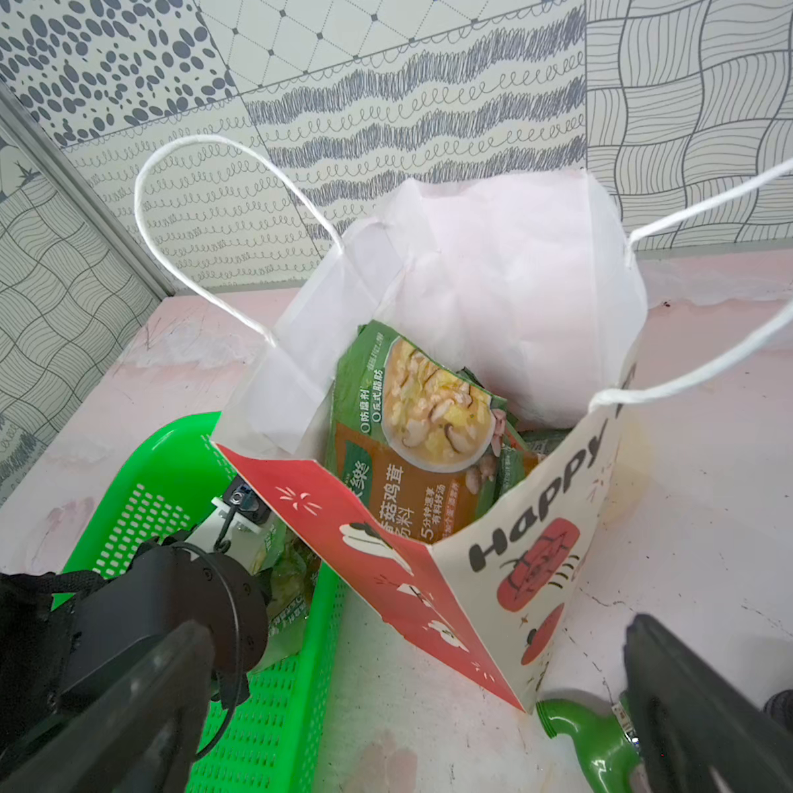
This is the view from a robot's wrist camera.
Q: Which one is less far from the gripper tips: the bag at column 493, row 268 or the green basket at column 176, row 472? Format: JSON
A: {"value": "bag"}
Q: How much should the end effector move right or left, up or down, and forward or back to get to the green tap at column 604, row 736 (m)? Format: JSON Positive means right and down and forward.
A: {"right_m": 0.119, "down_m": 0.217, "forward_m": 0.095}
